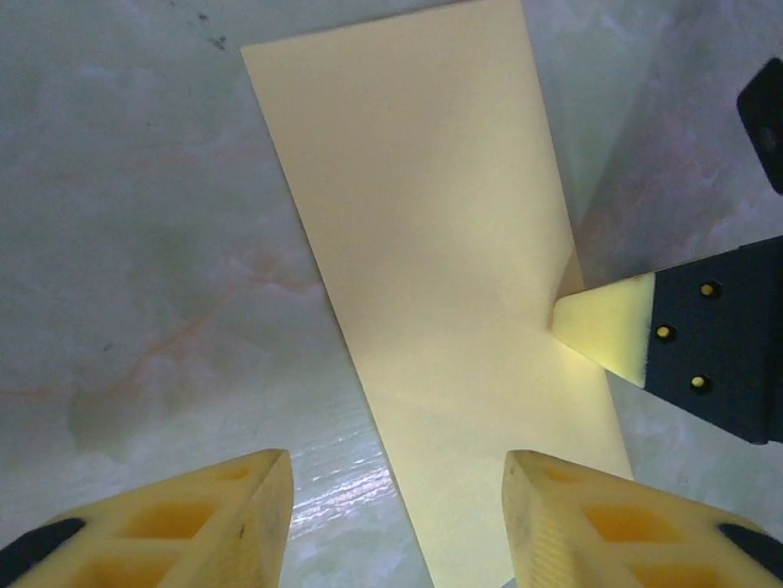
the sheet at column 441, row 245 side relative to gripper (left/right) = right
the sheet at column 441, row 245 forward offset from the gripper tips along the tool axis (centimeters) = 8
